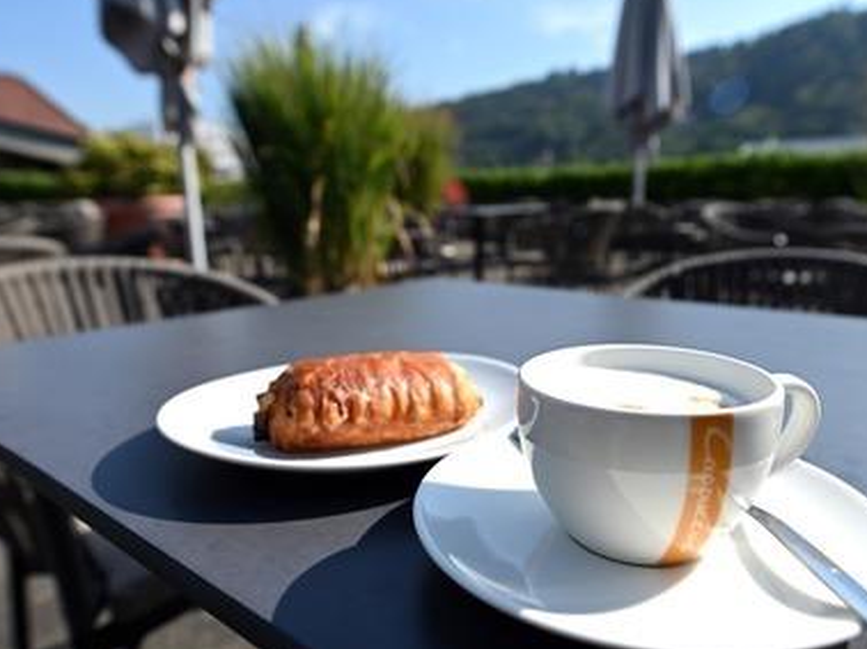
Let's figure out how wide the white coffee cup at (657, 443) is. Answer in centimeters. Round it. Roughly 9 centimeters.
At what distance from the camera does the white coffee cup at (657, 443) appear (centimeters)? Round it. Roughly 25 centimeters.
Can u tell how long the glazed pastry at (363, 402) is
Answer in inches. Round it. Roughly 4 inches.
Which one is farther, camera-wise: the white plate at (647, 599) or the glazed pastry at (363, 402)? The glazed pastry.
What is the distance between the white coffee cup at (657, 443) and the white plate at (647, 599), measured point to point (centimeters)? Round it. Roughly 5 centimeters.
